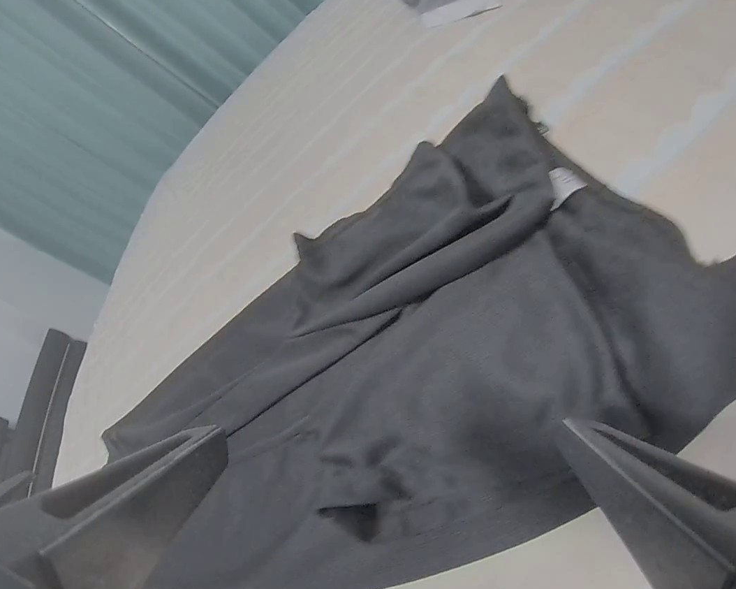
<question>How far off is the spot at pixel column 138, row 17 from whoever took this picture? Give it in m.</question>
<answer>1.120</answer>
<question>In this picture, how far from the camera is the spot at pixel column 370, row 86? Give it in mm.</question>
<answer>371</answer>
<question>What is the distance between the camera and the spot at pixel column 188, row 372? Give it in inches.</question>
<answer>13.7</answer>
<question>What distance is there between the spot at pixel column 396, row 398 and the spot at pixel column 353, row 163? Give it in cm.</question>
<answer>22.5</answer>
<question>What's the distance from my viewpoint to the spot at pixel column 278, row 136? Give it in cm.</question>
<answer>51.4</answer>
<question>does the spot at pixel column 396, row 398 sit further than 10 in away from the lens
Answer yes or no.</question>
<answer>no</answer>
